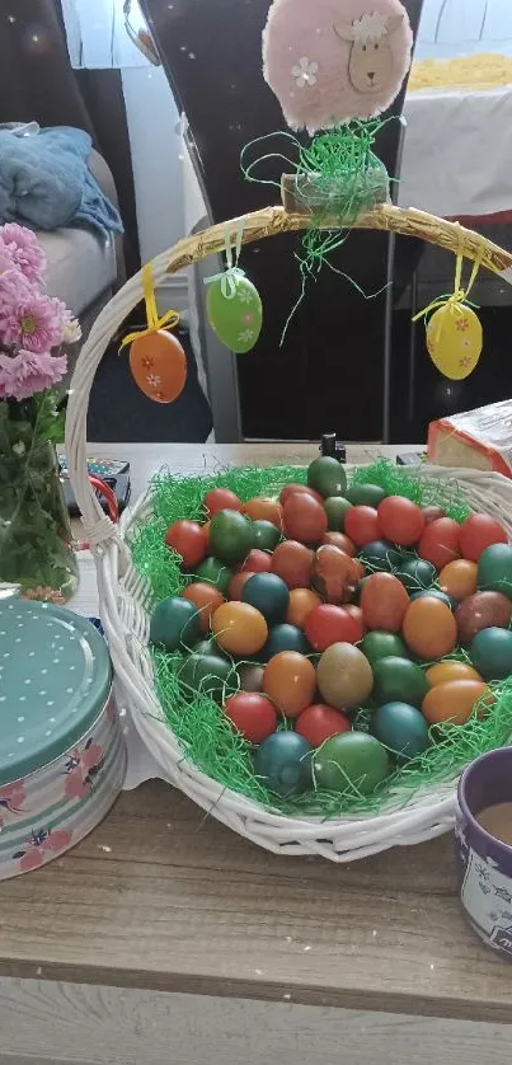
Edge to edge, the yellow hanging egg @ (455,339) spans forty-three millimetres.
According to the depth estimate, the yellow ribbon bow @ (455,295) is one thousand thirty-seven millimetres from the camera.
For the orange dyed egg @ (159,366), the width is forty-three millimetres.
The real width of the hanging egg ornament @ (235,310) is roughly forty millimetres.
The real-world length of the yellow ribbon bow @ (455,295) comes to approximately seventy-eight millimetres.
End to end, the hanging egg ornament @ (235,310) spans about sixty-two millimetres.
